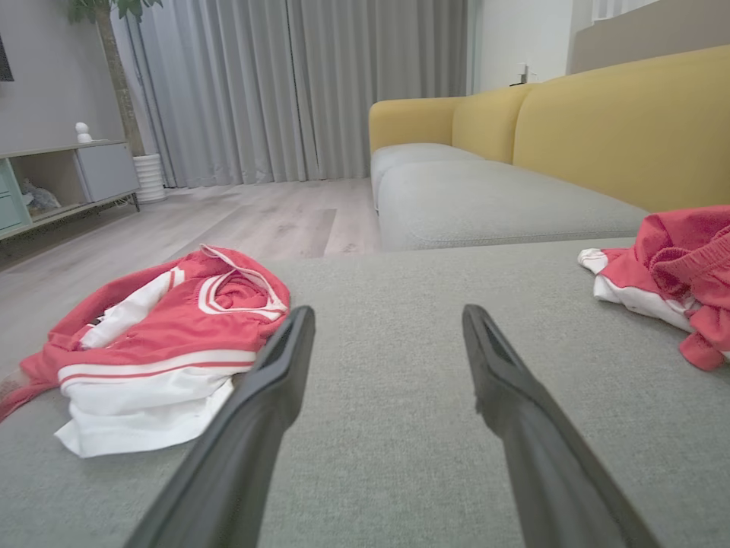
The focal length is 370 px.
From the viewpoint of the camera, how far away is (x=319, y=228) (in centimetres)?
211.1

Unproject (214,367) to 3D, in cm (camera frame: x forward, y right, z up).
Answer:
(27.1, -10.8, -6.8)

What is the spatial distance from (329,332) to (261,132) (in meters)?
3.856

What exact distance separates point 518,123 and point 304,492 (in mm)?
1770

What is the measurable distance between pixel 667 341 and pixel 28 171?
3153 millimetres

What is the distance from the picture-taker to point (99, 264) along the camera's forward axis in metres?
1.799

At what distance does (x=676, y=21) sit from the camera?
1082 millimetres

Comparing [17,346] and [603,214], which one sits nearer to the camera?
[603,214]

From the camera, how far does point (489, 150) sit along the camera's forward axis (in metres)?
1.939

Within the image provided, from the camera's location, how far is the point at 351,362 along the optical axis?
0.283 m

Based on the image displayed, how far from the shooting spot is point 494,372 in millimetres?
75

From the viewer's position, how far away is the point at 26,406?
0.302 m

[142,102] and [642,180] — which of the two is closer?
[642,180]

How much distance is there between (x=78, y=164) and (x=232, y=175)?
5.481 feet

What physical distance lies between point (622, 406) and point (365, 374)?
17.1 cm

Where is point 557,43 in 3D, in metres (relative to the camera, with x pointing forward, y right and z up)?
(1.804, 0.962, 1.153)

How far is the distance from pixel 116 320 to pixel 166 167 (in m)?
4.063

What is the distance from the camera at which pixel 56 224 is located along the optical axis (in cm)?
268.6

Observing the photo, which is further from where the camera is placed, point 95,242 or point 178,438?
point 95,242

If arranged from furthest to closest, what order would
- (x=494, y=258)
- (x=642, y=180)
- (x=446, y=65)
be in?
(x=446, y=65) → (x=642, y=180) → (x=494, y=258)

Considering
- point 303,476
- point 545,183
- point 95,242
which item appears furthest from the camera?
point 95,242

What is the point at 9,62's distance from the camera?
224.5 cm

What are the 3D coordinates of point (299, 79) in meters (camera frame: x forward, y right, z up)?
(3.583, -0.615, 1.832)
